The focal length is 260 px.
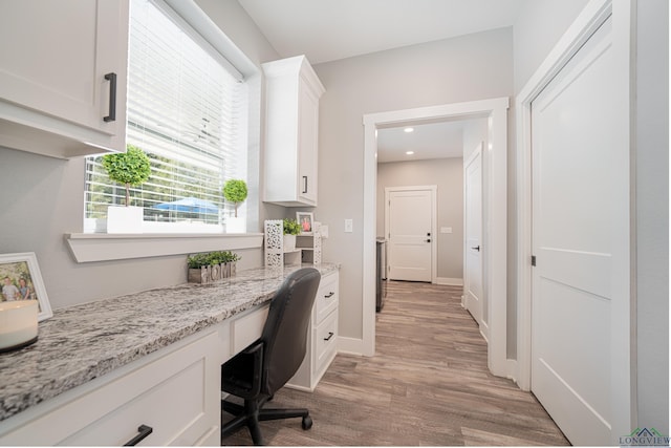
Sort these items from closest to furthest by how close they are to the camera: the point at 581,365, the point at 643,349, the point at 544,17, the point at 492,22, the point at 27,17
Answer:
the point at 27,17 → the point at 643,349 → the point at 581,365 → the point at 544,17 → the point at 492,22

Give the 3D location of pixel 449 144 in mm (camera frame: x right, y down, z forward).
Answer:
(2053, -1438, 4727)

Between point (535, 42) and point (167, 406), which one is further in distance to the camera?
point (535, 42)

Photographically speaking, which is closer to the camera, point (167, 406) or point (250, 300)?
point (167, 406)

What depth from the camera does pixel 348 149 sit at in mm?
2385

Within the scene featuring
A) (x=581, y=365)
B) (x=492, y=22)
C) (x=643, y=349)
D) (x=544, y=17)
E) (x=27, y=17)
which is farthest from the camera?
(x=492, y=22)

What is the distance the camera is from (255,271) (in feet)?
6.05

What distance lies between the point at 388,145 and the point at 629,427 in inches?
175

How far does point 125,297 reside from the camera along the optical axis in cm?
110

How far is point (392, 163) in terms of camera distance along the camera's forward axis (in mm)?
5988

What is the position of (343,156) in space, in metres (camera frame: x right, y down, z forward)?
(0.07, -0.61, 2.40)

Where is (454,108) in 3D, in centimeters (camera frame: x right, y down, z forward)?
(96, -93, 210)

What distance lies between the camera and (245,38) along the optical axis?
192cm

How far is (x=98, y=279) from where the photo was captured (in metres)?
1.03

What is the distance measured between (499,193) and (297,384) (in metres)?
1.99

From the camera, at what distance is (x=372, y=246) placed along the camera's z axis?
2.29 metres

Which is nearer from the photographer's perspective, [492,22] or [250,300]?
[250,300]

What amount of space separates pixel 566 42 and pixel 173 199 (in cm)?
223

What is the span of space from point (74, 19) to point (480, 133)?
10.6 ft

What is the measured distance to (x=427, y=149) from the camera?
16.5 ft

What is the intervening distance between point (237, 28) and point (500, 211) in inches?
90.9

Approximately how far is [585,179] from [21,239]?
7.36ft

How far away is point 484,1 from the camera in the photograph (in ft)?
5.95
